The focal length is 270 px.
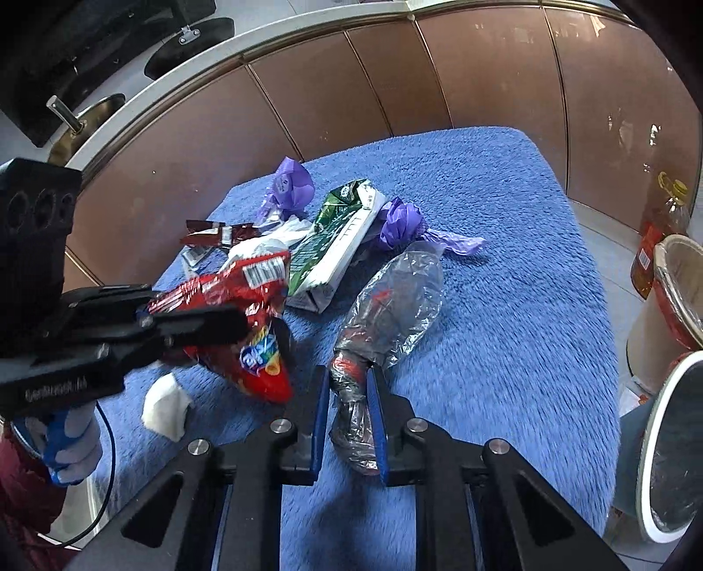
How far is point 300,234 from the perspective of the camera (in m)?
0.256

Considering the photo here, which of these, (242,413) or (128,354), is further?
(242,413)

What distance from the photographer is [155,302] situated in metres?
0.117

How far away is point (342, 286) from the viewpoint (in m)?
0.199

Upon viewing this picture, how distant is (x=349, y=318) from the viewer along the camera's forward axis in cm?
14.0

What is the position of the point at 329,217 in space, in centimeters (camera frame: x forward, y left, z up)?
(22.2, 1.5, 7.5)

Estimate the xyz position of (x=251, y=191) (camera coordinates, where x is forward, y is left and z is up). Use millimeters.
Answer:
(470, 187, 222)

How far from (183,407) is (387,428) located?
0.184 meters

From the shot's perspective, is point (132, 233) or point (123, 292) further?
point (132, 233)

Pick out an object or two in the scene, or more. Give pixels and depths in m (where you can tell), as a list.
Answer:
- crumpled clear wrapper (387, 316)
- blue-covered bench (505, 272): 0.145 m

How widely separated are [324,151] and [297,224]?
1.574 ft

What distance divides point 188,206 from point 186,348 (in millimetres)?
528

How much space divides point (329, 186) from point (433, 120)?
2.368 ft

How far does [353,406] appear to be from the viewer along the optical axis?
11.8 cm

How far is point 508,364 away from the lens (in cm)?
11.6

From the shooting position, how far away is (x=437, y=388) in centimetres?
12.5

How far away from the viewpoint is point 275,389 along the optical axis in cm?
13.7

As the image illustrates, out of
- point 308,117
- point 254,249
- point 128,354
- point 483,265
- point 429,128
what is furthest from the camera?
point 429,128
